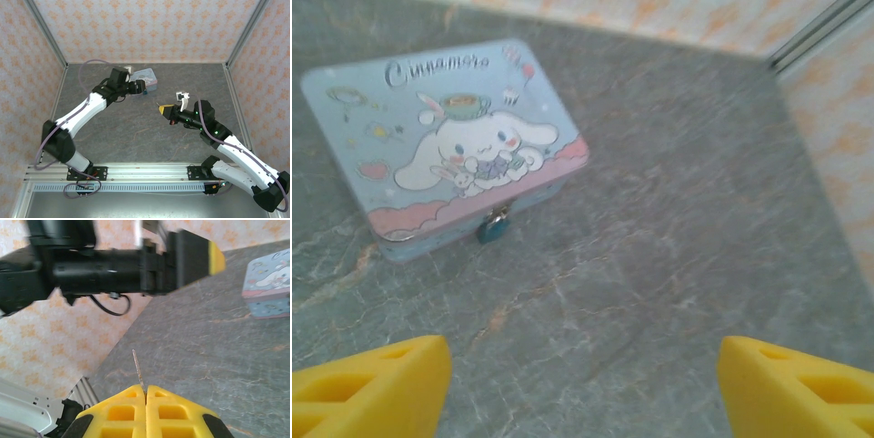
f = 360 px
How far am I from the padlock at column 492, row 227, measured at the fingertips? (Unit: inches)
8.3
